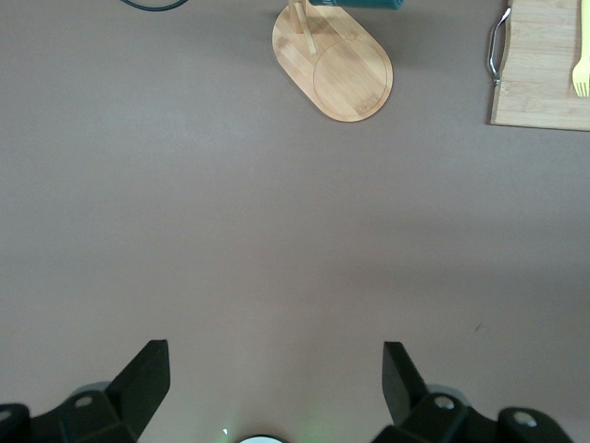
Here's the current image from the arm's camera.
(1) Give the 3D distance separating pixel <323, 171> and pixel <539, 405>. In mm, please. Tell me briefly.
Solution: The straight-line distance between pixel <323, 171> and pixel <539, 405> is 596 mm.
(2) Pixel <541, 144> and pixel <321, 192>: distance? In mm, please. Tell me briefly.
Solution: The vector from pixel <541, 144> to pixel <321, 192> has a length of 378 mm.
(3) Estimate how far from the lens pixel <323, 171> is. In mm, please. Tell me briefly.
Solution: The distance from the camera to pixel <323, 171> is 619 mm.
